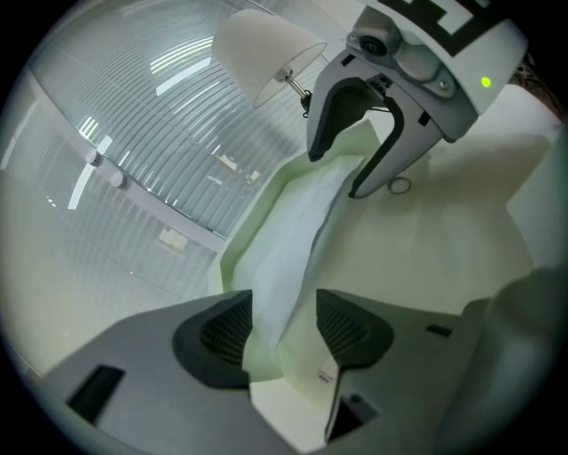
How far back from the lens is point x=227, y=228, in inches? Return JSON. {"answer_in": 11.8}
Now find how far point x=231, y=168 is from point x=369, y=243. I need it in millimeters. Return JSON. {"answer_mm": 316}
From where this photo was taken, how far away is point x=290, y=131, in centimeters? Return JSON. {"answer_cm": 36.9}
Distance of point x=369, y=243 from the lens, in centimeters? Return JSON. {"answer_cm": 11.9}
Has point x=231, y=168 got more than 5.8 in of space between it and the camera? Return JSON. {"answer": true}
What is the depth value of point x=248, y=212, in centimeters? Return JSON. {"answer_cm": 25.7}
